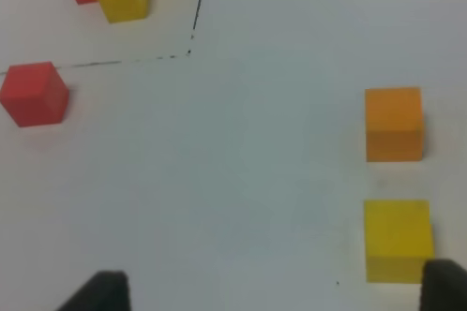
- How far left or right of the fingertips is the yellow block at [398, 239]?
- 3.7 inches to the right
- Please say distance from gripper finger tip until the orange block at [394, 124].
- 12.1 inches
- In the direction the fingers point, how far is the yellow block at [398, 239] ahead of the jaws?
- 8.0 inches
